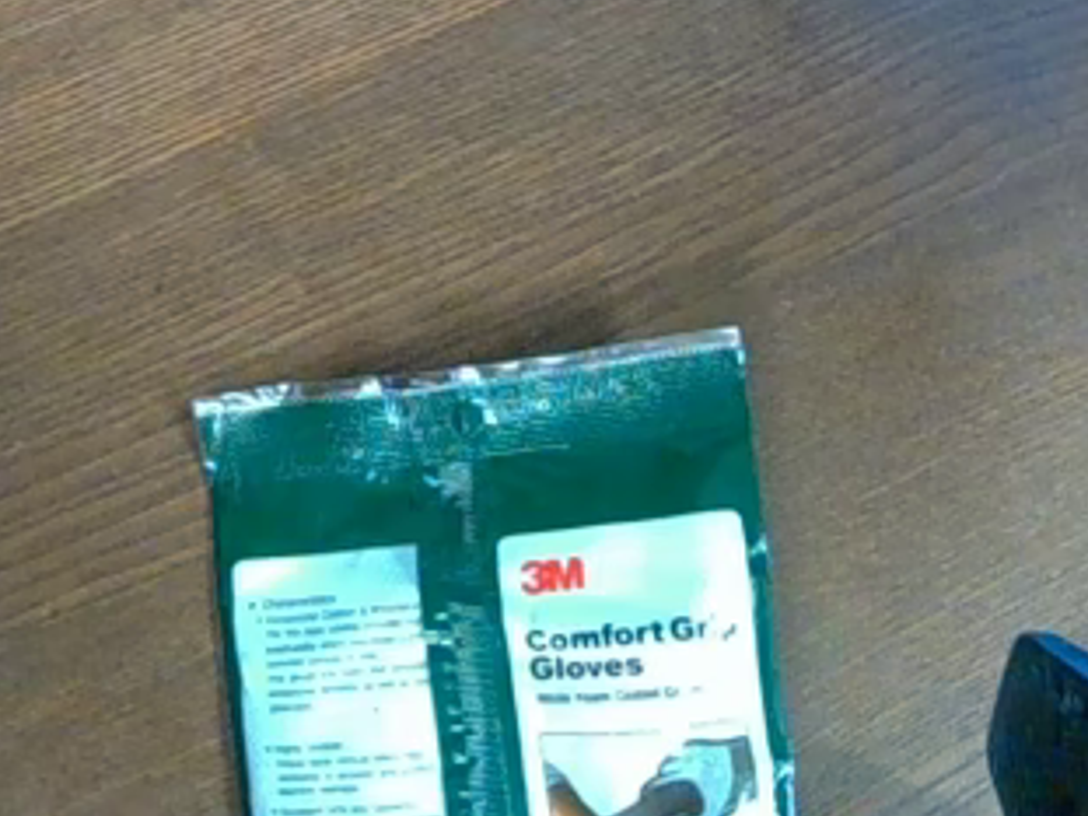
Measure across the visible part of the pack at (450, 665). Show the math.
True size ≈ 13.7 cm
Opposite edges: (227, 692), (773, 628)
Size in the image = √((773 − 227)² + (692 − 628)²) = 550 px
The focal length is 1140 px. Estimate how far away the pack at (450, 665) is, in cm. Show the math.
Distance = focal length × true size ÷ size in the image = 1140 × 13.7 ÷ 550 = 28.4 cm
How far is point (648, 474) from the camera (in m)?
0.279
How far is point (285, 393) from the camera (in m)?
0.299
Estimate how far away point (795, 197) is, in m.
0.319
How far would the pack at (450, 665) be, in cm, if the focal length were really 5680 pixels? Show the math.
Distance = focal length × true size ÷ size in the image = 5680 × 13.7 ÷ 550 = 141.5 cm
